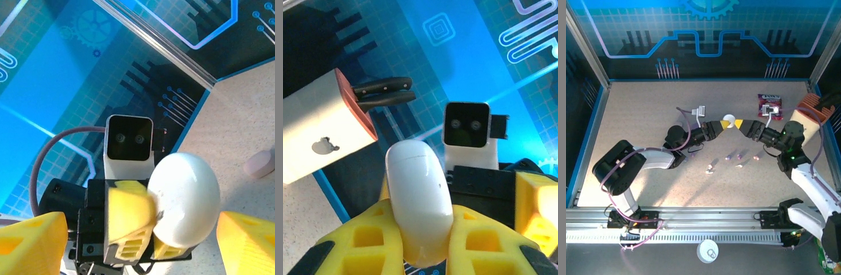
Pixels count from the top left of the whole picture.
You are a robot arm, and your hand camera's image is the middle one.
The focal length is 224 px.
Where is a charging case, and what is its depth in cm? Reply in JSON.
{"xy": [415, 195], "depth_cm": 6.9}
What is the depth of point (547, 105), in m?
0.656
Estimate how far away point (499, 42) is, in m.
0.634
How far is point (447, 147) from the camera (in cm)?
21.0
